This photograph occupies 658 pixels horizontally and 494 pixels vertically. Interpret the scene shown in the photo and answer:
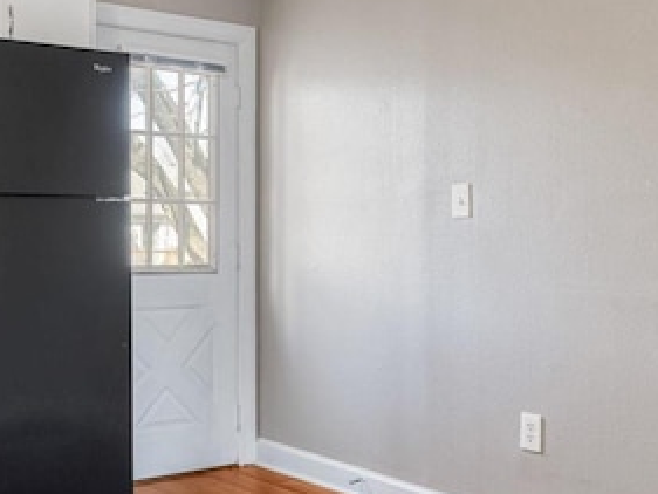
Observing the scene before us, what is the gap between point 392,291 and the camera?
12.3 ft

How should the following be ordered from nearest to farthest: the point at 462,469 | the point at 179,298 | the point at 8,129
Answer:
the point at 8,129 < the point at 462,469 < the point at 179,298

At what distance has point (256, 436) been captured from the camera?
439 cm

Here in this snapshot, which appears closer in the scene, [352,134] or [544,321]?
[544,321]

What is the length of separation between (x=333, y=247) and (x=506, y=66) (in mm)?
1092

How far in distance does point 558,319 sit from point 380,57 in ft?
4.17

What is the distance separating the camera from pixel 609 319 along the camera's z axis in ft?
9.95

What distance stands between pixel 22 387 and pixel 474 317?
1597 millimetres

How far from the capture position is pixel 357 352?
3889mm

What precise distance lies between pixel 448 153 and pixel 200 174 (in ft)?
4.07

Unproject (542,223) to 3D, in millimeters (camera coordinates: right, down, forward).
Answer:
(691, -79, 3215)

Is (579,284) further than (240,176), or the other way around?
(240,176)

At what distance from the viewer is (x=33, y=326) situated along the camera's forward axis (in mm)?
2850

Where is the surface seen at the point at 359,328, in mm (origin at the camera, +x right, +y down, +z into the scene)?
(115, 334, 3877)

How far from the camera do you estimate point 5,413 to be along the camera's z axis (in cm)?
279

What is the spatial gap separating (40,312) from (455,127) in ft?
5.33

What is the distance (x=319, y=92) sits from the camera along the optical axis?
13.3 feet

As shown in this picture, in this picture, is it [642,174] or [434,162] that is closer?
[642,174]

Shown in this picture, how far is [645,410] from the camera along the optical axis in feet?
9.69

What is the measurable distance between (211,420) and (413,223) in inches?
53.9

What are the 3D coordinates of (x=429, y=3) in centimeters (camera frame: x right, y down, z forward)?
(37, -91, 357)

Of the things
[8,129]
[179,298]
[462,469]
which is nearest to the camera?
[8,129]

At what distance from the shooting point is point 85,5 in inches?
135
